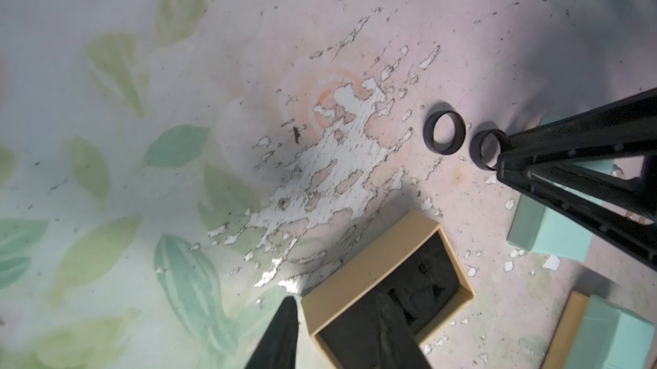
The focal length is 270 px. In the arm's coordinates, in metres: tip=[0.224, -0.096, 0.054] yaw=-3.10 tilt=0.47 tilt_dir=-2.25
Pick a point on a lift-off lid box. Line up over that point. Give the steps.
Lift-off lid box: at (380, 263)
Spot straight below the gripper: (309, 245)
Offset right in the image ≈ 0.029 m
Offset up in the image ≈ -0.004 m
Image right, in the arm's axes = (cos(yaw), sin(yaw)) = (cos(-3.10), sin(-3.10)) = (-0.999, -0.042)
Image up, in the arm's axes = (-sin(yaw), cos(yaw)) = (0.042, -0.999)
Move = offset right × image right + offset up × image up = 0.029 × (-0.999, -0.042) + (-0.004) × (0.042, -0.999) = (-0.029, 0.003) m
Target = tip + move = (0.224, -0.096) + (-0.029, 0.003) = (0.195, -0.093) m
Distance to move = √((-0.029)² + 0.003²) = 0.029 m
Lined up to begin with (within 0.02 m)? 0.029 ≥ 0.02, so no
